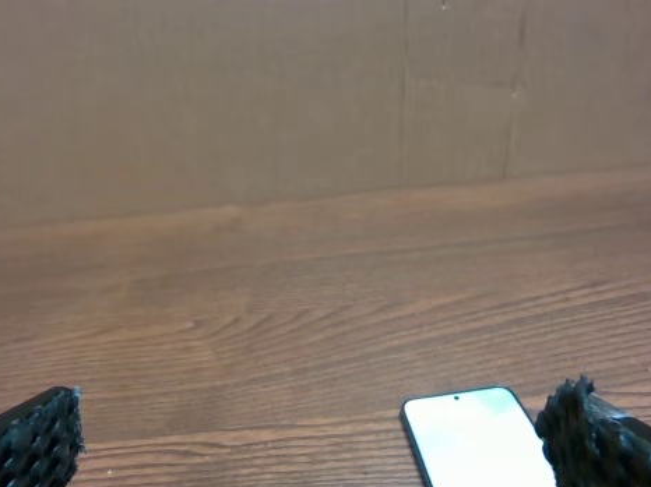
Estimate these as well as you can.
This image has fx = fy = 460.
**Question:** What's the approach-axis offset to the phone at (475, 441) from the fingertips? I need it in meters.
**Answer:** 0.122m.

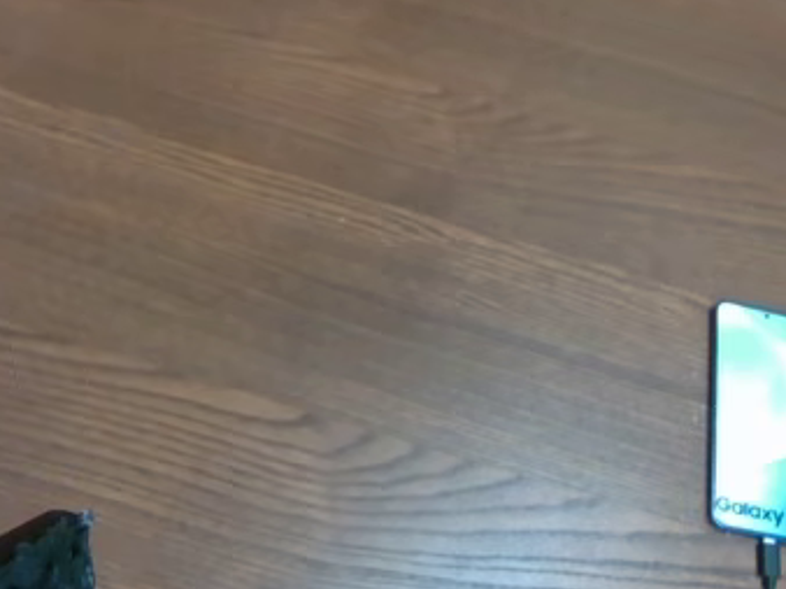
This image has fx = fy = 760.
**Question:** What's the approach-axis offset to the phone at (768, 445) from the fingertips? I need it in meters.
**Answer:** 0.318m.

